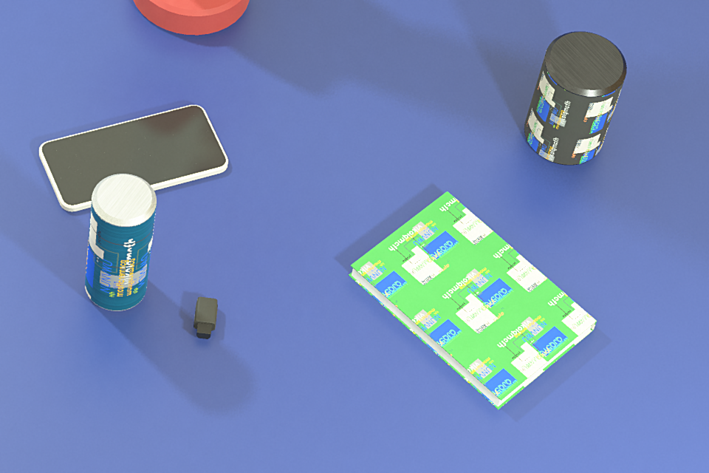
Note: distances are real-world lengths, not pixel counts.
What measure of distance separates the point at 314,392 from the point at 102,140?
12.22 inches

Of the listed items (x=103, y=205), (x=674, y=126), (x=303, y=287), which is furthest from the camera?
(x=674, y=126)

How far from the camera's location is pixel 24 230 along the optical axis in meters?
2.271

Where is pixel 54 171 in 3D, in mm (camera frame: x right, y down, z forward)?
(-264, -58, 2302)

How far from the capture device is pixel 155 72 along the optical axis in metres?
2.390

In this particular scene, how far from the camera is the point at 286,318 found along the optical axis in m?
2.254

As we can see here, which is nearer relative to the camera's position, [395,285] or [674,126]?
[395,285]

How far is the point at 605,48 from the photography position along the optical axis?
233.1 centimetres

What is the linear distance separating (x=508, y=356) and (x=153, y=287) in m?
0.311

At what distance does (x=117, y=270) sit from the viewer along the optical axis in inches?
85.85

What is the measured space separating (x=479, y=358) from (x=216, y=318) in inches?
8.97

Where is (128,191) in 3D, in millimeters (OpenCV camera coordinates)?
(-185, -37, 2144)

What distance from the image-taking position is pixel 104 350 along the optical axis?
2212mm

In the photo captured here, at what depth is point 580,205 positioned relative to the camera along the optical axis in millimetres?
2366

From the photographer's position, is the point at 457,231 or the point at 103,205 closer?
the point at 103,205

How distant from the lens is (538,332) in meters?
2.261

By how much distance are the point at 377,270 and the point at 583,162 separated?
240mm
